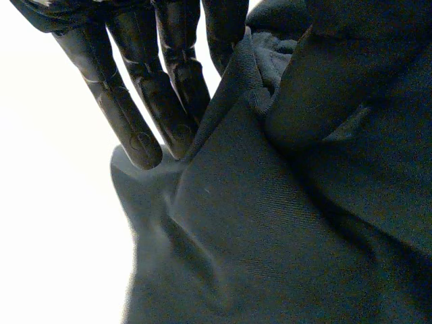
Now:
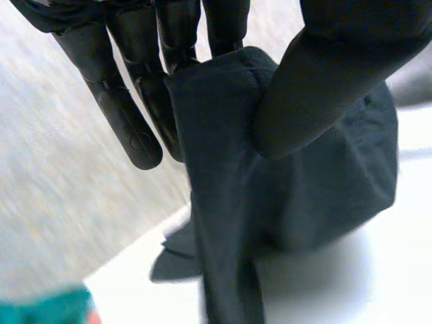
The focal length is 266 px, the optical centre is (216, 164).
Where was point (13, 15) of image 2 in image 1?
out of view
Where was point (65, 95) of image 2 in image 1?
out of view
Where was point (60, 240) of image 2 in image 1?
out of view
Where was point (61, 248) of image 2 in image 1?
out of view
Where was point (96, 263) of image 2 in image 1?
out of view
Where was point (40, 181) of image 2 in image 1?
out of view
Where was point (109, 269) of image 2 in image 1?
out of view
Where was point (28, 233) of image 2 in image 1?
out of view
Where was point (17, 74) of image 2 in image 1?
out of view
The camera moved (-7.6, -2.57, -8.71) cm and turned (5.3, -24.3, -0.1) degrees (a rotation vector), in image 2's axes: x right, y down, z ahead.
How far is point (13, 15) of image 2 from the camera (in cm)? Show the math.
Match in image 1: out of view, so can't triangulate
Estimated depth ≈ 52.8 cm
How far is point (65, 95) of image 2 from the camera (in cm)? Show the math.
Match in image 1: out of view, so can't triangulate
Estimated depth ≈ 56.9 cm
